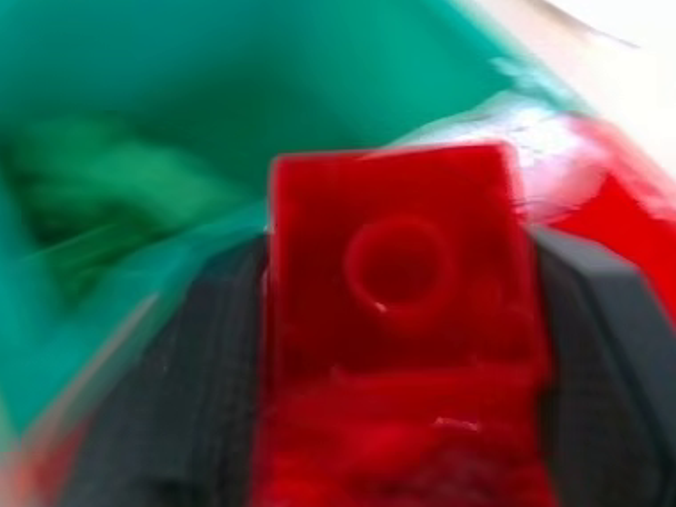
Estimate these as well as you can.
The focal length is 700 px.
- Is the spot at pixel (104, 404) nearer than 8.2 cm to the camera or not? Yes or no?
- Yes
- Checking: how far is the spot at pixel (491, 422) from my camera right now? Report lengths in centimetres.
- 8.5 cm
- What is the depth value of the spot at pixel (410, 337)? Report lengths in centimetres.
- 7.9 cm
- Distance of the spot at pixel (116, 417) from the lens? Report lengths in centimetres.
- 6.3 cm
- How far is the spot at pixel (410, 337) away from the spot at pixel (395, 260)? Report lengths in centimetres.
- 0.9 cm
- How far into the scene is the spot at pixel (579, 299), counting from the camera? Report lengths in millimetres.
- 70 mm
